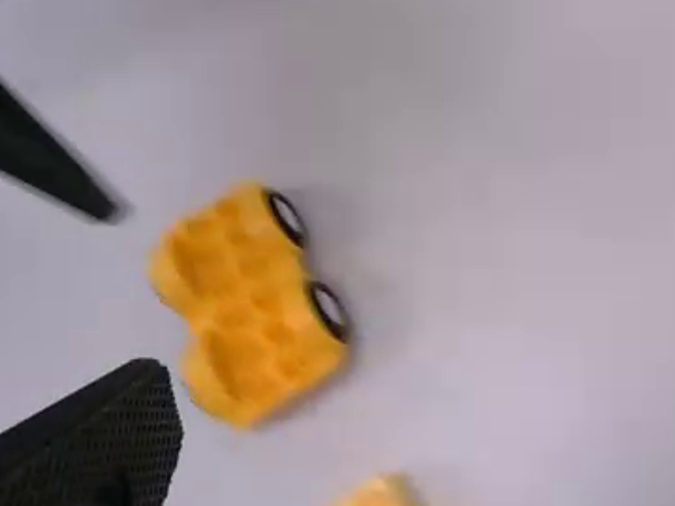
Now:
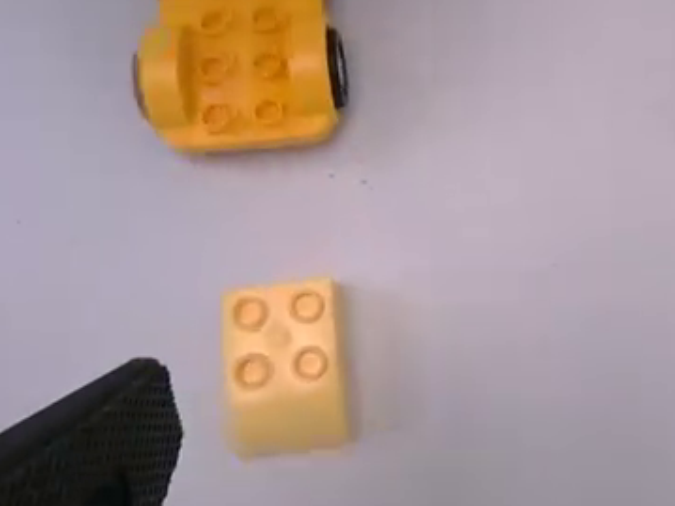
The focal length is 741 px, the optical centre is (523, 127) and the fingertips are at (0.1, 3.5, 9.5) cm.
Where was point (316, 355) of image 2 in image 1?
out of view
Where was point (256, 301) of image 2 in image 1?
out of view
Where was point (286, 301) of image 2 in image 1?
out of view
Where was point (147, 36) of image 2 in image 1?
[183, 351]
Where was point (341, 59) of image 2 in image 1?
[333, 302]
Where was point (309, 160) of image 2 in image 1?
[338, 391]
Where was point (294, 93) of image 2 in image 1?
[302, 345]
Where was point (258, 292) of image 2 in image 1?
out of view
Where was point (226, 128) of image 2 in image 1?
[266, 395]
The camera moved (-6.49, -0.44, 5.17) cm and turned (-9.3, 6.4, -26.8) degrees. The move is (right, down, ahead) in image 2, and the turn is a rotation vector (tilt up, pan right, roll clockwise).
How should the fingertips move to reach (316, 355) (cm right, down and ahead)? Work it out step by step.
In image 1: out of view, so can't triangulate
Depth by eye ≈ 20.8 cm
Right of the camera = (x - centre x) · depth / focal length = (316 - 523) · 20.8 / 741 = -5.8 cm
Down from the camera = (y - centre y) · depth / focal length = (355 - 127) · 20.8 / 741 = 6.4 cm
Offset = (right, down, depth) - fingertips = (-5.8, 6.4, 20.8) - (0.1, 3.5, 9.5) = (-5.9, 2.9, 11.3) cm
Would closing now pinch that exact spot? no
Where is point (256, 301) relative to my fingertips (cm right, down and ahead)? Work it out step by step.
In image 1: out of view, so can't triangulate
Depth by eye ≈ 21.0 cm
Right of the camera = (x - centre x) · depth / focal length = (256 - 523) · 21.0 / 741 = -7.6 cm
Down from the camera = (y - centre y) · depth / focal length = (301 - 127) · 21.0 / 741 = 4.9 cm
Offset = (right, down, depth) - fingertips = (-7.6, 4.9, 21.0) - (0.1, 3.5, 9.5) = (-7.7, 1.4, 11.5) cm
Would closing now pinch that exact spot? no
